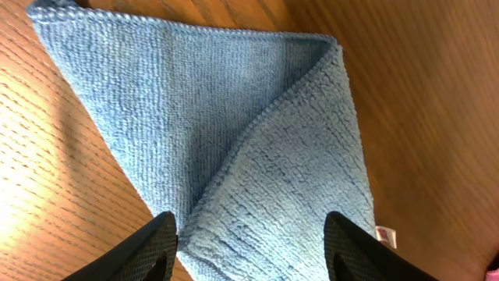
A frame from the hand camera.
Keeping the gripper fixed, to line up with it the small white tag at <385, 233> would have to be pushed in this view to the left.
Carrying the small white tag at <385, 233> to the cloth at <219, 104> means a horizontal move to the left in the frame.
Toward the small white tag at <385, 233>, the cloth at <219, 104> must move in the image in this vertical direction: down.
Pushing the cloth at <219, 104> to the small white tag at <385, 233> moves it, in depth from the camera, farther
